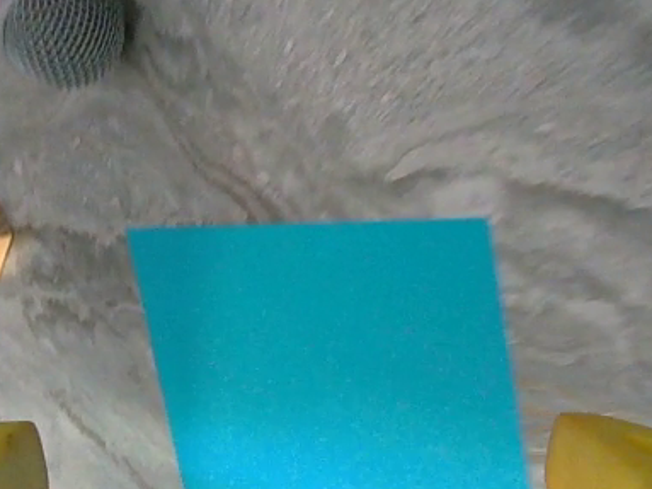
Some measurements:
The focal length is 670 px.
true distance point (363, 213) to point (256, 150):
0.05 meters
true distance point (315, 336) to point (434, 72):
0.11 meters
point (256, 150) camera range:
0.24 meters
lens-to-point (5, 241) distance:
0.42 meters
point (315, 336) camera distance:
0.24 meters
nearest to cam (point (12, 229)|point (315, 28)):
point (315, 28)
